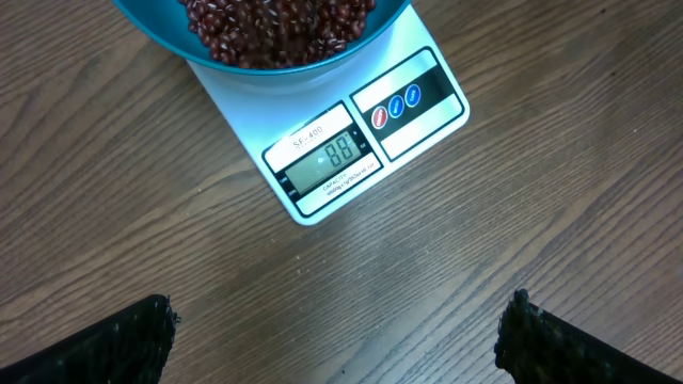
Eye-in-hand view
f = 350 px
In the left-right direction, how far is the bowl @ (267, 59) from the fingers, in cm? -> left 4.6
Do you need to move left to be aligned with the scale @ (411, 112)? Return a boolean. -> False
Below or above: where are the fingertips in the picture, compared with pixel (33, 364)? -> Above
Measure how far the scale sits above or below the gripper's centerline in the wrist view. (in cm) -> up 1.5
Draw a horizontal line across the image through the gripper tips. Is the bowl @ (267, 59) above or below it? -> Above
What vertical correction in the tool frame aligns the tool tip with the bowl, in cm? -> up 5.3
